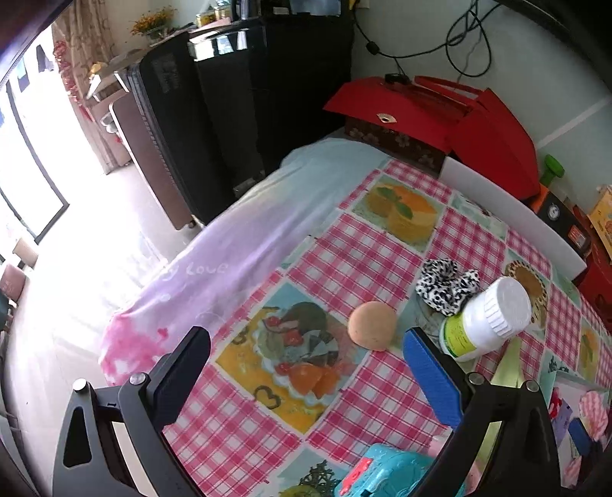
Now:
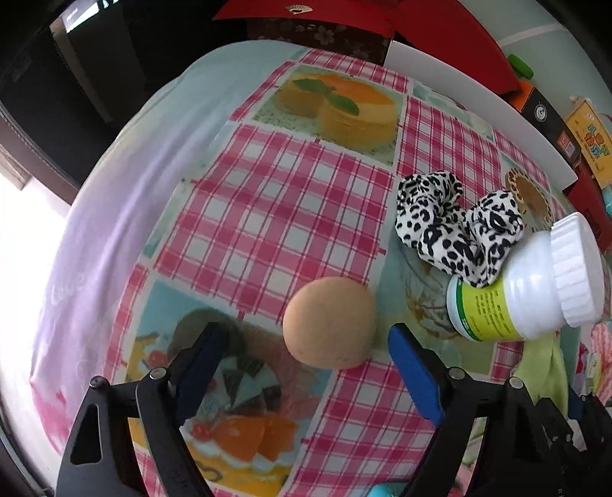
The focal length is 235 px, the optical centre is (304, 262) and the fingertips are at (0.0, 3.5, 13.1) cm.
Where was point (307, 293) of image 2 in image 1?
[365, 305]
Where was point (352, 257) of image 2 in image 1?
[390, 297]
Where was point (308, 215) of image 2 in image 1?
[372, 271]
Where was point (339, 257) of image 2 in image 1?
[384, 295]
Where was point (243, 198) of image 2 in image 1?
[342, 255]
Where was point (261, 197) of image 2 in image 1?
[350, 257]
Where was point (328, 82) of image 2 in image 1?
[398, 193]
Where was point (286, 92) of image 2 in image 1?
[372, 196]
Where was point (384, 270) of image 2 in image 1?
[405, 307]
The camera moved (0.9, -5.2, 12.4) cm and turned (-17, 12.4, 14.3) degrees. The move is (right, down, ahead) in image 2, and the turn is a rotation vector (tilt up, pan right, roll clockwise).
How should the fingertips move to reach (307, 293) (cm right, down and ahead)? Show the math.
Match in image 1: (365, 305)
Lens distortion: small
Corrected for the turn = (365, 305) rotated by (17, -12.4, -14.3) degrees = (313, 225)
Disparity in y = 225 - 293 = -68 px
Pixels from centre = 225 - 262 = -37 px
Depth = (focal length · move down - pixels from centre · move ahead) / disparity = (235 · (-5.2) - (-37) · 12.4) / (-68) = (-1222 - (-458.8)) / (-68) = -763.2 / (-68) = 11.2 cm
Right of the camera = (x - centre x) · depth / focal length = (307 - 304) · 11.2 / 235 = 0.1 cm
Down from the camera = (y - centre y) · depth / focal length = (293 - 262) · 11.2 / 235 = 1.5 cm
Offset = (right, down, depth) - fingertips = (0.1, 1.5, 11.2) - (0.0, 3.5, 13.1) = (0.1, -2.0, -1.9) cm
Between the fingers? no
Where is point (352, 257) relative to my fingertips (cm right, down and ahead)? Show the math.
Match in image 1: (390, 297)
Lens distortion: small
Corrected for the turn = (390, 297) rotated by (17, -12.4, -14.3) degrees = (334, 212)
Disparity in y = 212 - 257 = -45 px
Pixels from centre = 212 - 262 = -50 px
Depth = (focal length · move down - pixels from centre · move ahead) / disparity = (235 · (-5.2) - (-50) · 12.4) / (-45) = (-1222 - (-620)) / (-45) = -602 / (-45) = 13.4 cm
Right of the camera = (x - centre x) · depth / focal length = (352 - 304) · 13.4 / 235 = 2.7 cm
Down from the camera = (y - centre y) · depth / focal length = (257 - 262) · 13.4 / 235 = -0.3 cm
Offset = (right, down, depth) - fingertips = (2.7, -0.3, 13.4) - (0.0, 3.5, 13.1) = (2.7, -3.8, 0.3) cm
Between the fingers? no
